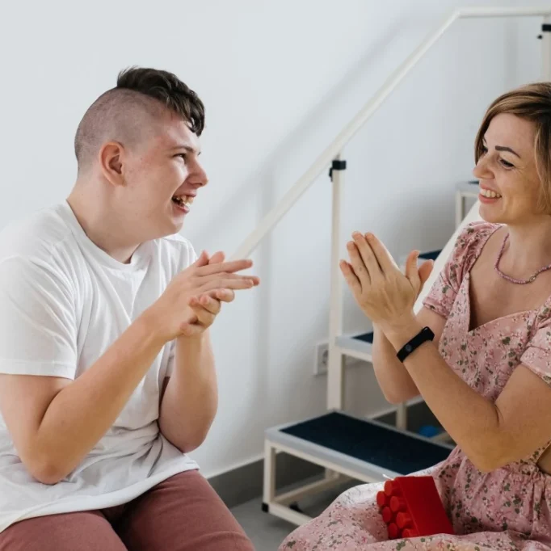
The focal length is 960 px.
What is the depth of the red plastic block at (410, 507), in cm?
168.5
